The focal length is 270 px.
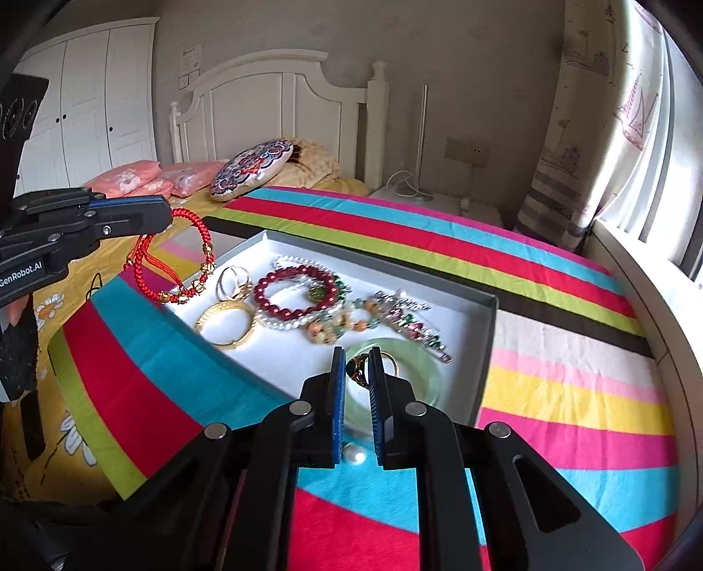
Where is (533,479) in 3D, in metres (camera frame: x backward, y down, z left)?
(-0.048, 0.051, -0.048)

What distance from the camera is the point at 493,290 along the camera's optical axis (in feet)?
0.998

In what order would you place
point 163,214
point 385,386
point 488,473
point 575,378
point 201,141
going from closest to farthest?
point 488,473, point 385,386, point 163,214, point 575,378, point 201,141

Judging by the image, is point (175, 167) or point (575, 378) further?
point (175, 167)

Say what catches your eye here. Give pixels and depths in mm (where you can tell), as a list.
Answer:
- red cord bracelet [175,259]
- loose pearl [354,456]: 148 mm
- dark red bead bracelet [285,292]
- small gold ring [360,367]
- striped blanket [548,395]: 185 mm
- gold bangle [226,325]

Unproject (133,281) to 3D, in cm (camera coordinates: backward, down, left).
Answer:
(-30.1, -1.5, 32.2)

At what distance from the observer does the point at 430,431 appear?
0.225 ft

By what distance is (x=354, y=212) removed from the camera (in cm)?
47.0

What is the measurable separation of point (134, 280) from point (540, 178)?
3.361 ft

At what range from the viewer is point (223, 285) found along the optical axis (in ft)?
0.905

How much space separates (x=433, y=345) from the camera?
224 mm

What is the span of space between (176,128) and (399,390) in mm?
2162

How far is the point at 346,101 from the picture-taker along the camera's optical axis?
959mm

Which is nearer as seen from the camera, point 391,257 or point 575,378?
point 575,378

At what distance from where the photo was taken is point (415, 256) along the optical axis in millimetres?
358

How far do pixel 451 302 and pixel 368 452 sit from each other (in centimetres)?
16.9

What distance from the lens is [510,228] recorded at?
2.960 feet

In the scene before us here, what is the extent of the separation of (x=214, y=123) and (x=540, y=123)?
168.7 cm
